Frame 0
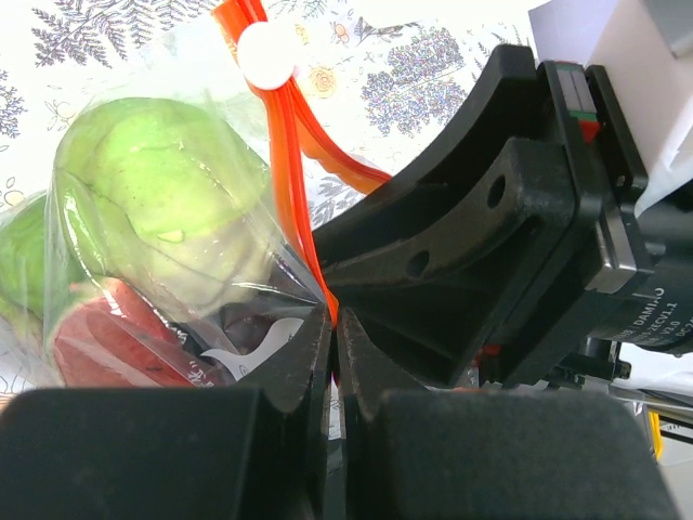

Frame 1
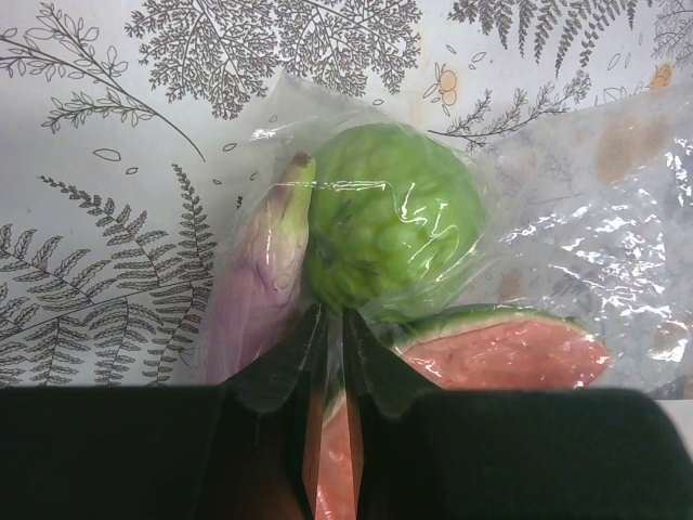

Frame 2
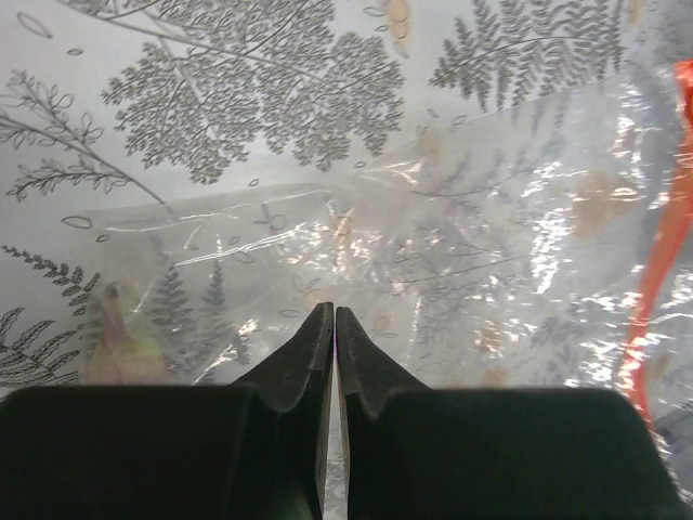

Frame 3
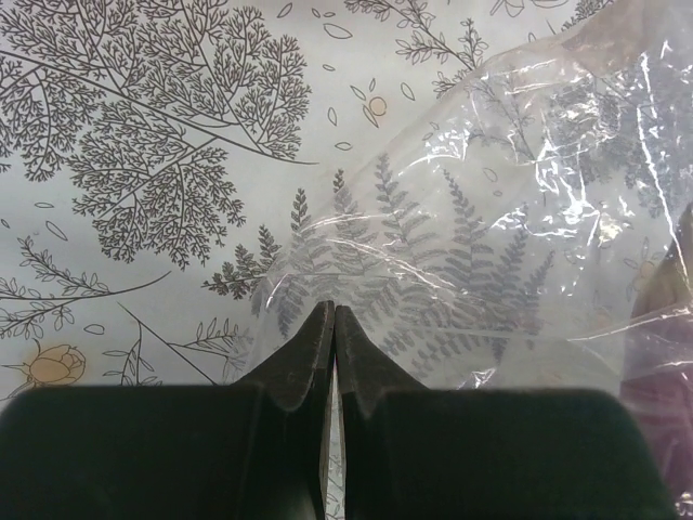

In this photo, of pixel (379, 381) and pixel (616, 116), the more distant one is pixel (616, 116).
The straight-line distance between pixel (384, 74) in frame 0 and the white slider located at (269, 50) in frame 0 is 32.1 cm.
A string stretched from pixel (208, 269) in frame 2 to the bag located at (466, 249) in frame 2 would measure 14.2 cm.
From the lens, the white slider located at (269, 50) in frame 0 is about 10.3 cm away.
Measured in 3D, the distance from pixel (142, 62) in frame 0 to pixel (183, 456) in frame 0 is 31.2 cm.
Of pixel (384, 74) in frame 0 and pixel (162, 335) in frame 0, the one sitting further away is pixel (384, 74) in frame 0.
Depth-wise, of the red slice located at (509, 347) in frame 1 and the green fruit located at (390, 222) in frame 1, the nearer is the green fruit.
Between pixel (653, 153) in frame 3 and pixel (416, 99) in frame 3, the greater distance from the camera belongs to pixel (653, 153) in frame 3.
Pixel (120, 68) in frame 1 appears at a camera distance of 14.5 cm.
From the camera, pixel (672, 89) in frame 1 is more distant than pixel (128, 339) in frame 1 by 11.7 cm.
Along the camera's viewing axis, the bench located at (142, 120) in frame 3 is 15.4 cm out.
